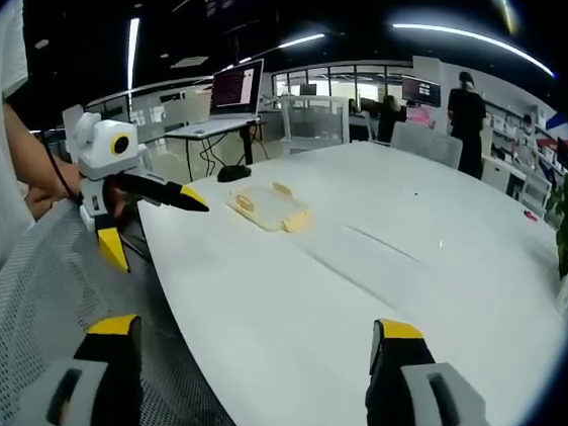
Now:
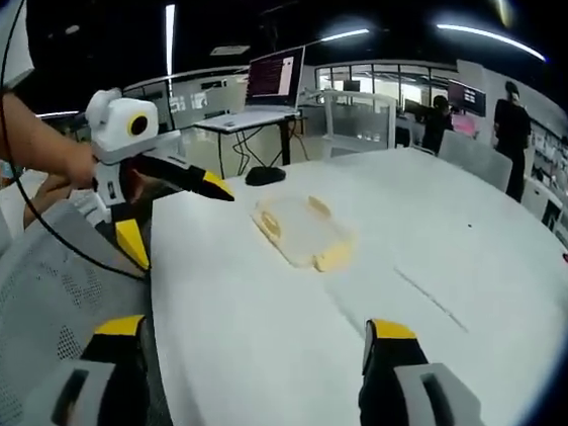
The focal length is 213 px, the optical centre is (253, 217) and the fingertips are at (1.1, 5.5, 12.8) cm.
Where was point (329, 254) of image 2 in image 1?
[294, 219]
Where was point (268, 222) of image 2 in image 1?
[242, 202]
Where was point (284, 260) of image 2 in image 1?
[258, 228]
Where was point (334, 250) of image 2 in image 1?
[298, 216]
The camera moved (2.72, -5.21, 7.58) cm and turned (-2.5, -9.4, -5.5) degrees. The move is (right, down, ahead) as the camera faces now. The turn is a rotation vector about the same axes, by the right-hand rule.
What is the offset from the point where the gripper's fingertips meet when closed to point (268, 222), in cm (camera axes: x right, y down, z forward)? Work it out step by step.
In image 1: (242, 202)
Lens distortion: small
Without the rotation = (242, 202) rotated by (2.5, 9.4, 5.5) degrees = (279, 193)
Disparity in y = 193 - 222 = -29 px
Pixels from centre = 193 - 217 = -24 px
Depth = (focal length × move down - pixels from centre × move ahead) / disparity = (213 × (-5.21) - (-24) × 7.58) / (-29) = (-1109.73 - (-181.92)) / (-29) = -927.81 / (-29) = 32.0 cm
Right of the camera = (x - centre x) × depth / focal length = (268 - 253) × 32.0 / 213 = 2.3 cm
Down from the camera = (y - centre y) × depth / focal length = (222 - 217) × 32.0 / 213 = 0.8 cm
From the fingertips = (right, down, depth) - fingertips = (2.3, 0.8, 32.0) - (1.1, 5.5, 12.8) = (1.2, -4.7, 19.2) cm
Would the fingertips close on that exact spot? no
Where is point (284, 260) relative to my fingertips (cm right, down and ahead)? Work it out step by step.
In image 1: (258, 228)
Lens distortion: small
Without the rotation = (258, 228) rotated by (2.5, 9.4, 5.5) degrees = (293, 221)
Disparity in y = 221 - 260 = -39 px
Pixels from centre = 221 - 217 = 4 px
Depth = (focal length × move down - pixels from centre × move ahead) / disparity = (213 × (-5.21) - 4 × 7.58) / (-39) = (-1109.73 - 30.32) / (-39) = -1140.05 / (-39) = 29.2 cm
Right of the camera ≈ 4.4 cm
Down from the camera ≈ 6.1 cm
From the fingertips = (right, down, depth) - fingertips = (4.4, 6.1, 29.2) - (1.1, 5.5, 12.8) = (3.3, 0.6, 16.4) cm
Would the fingertips close on that exact spot? no
